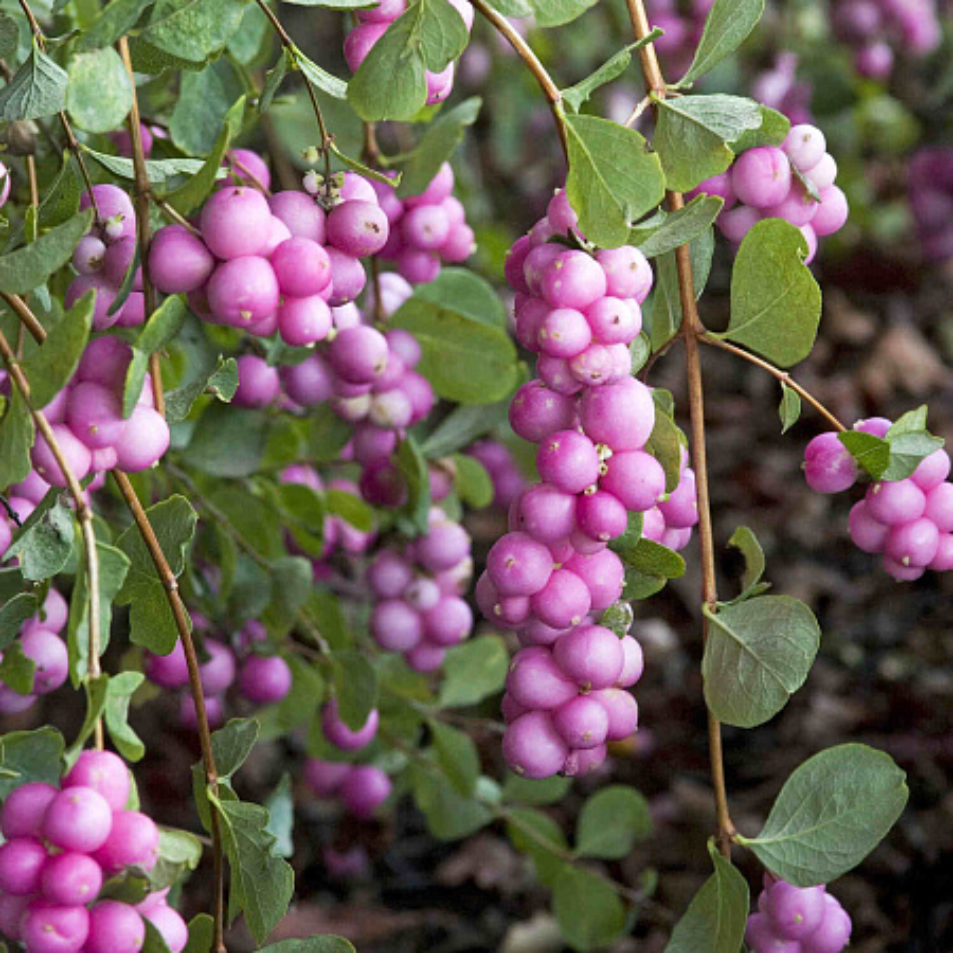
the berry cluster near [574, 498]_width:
3 cm
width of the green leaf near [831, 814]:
2 cm
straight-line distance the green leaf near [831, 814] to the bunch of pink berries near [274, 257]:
13 cm
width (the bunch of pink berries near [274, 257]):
3 cm
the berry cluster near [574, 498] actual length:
9 cm
